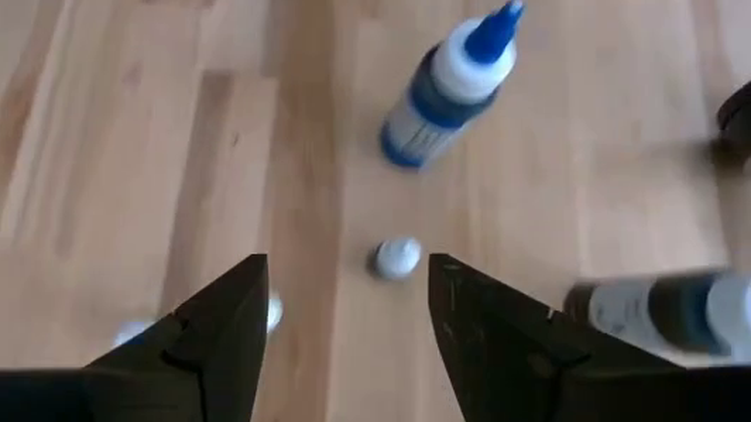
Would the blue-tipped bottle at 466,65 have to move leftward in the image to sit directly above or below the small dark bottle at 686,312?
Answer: no
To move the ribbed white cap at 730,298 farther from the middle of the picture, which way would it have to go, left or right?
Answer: right
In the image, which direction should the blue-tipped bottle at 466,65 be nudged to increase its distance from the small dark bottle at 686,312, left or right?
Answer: left
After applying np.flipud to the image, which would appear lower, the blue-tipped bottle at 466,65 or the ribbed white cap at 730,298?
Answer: the blue-tipped bottle
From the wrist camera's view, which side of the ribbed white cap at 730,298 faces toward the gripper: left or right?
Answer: left
